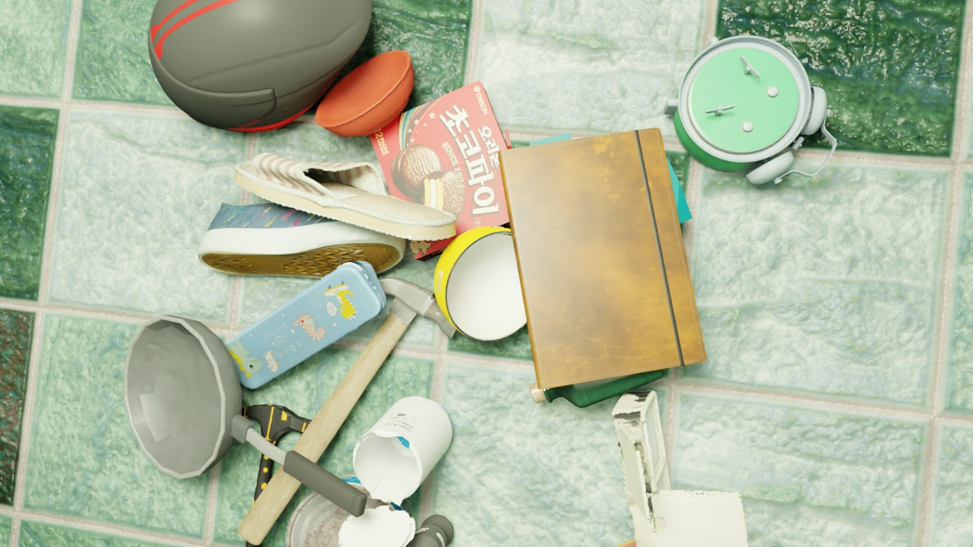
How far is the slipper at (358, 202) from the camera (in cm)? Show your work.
Edge pixels: (236, 164), (455, 225)
Physical size across the line of sight ≈ 23.1 cm
Apparent size = sqrt((455 - 236)^2 + (225 - 164)^2) = 227 px
Focal length ≈ 700 px
Depth = focal length * physical size / apparent size = 700 * 23.1 / 227 = 71.2 cm
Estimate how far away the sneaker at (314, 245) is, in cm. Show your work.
Edge pixels: (202, 237), (406, 245)
Physical size across the line of sight ≈ 22.4 cm
Apparent size = sqrt((406 - 202)^2 + (245 - 237)^2) = 204 px
Depth = focal length * physical size / apparent size = 700 * 22.4 / 204 = 76.9 cm
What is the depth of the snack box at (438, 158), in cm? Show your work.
Edge pixels: (446, 93), (504, 225)
Physical size across the line of sight ≈ 15.6 cm
Apparent size = sqrt((504 - 446)^2 + (225 - 93)^2) = 144 px
Depth = focal length * physical size / apparent size = 700 * 15.6 / 144 = 75.8 cm
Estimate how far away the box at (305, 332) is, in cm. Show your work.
Edge pixels: (237, 372), (378, 279)
Physical size across the line of sight ≈ 18.0 cm
Apparent size = sqrt((378 - 237)^2 + (372 - 279)^2) = 169 px
Depth = focal length * physical size / apparent size = 700 * 18.0 / 169 = 74.6 cm
